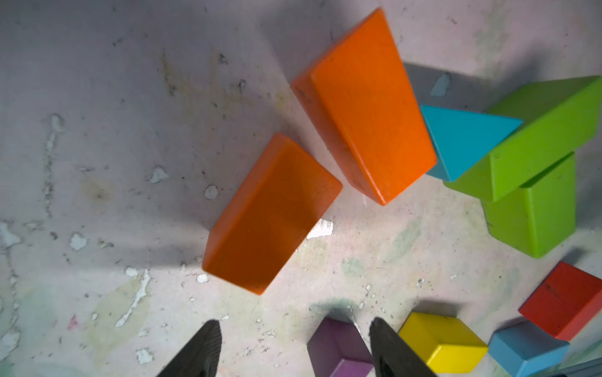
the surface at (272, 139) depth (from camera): 97 millimeters
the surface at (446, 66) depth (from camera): 106 millimeters
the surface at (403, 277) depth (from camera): 155 millimeters
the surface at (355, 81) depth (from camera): 70 millimeters
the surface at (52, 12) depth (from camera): 69 millimeters
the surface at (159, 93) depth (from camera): 83 millimeters
